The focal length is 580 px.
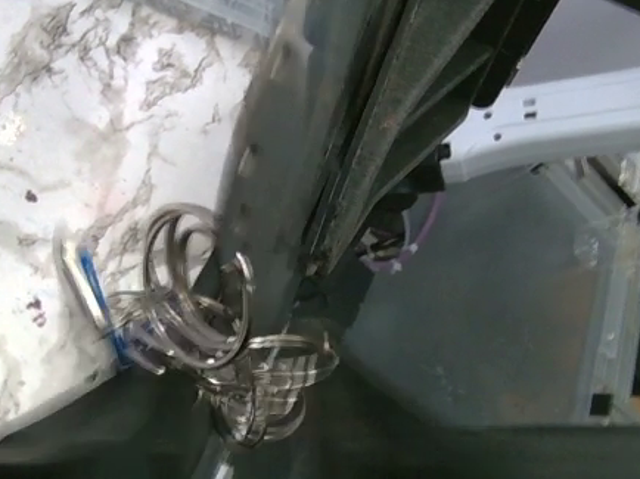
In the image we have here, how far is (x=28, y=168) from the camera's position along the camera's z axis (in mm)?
409

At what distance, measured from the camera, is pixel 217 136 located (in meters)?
0.516

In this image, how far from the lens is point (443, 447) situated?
0.069 meters

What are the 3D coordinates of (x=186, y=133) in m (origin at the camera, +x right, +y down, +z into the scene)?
(-0.116, -0.092, 0.497)

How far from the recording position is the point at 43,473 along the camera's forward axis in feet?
0.239

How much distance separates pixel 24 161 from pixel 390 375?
0.391 m

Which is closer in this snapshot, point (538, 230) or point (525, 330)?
point (525, 330)

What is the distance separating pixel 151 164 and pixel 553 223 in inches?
22.27

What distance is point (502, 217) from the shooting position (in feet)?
2.423

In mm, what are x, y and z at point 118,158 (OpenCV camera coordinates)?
(-162, -65, 454)

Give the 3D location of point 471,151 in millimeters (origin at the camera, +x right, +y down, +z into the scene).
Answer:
(112, -66, 445)

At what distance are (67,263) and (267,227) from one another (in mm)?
316

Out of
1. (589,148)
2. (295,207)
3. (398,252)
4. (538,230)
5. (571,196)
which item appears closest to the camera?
(295,207)

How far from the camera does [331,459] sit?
0.508 metres

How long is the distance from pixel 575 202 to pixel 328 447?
0.549 meters

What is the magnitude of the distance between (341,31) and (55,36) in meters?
0.393

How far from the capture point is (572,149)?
440 mm

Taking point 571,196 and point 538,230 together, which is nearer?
point 538,230

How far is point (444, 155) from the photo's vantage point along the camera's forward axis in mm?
447

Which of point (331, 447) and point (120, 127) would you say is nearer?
point (120, 127)

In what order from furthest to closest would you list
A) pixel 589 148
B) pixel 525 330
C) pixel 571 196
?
pixel 571 196
pixel 525 330
pixel 589 148

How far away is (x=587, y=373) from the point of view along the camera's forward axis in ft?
2.543

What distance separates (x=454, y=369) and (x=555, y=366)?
0.185m
